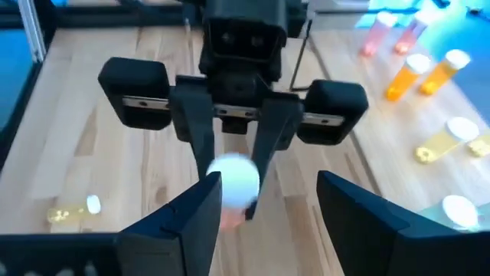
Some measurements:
**Question:** Does the yellow-orange bottle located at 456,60 need moving right or left to be centred horizontally in the frame?
A) right
B) left
**Answer:** B

**Question:** In the robot's view, is the yellow-orange bottle narrower than 6 cm?
A) No
B) Yes
**Answer:** B

**Question:** Toward the yellow-orange bottle, does the white cap located at 462,127 need to move up or down in the image?
A) down
B) up
**Answer:** B

**Question:** Tell me which way the white cap located at 462,127 should move sideways to be centred in the frame.
A) right
B) left
**Answer:** B

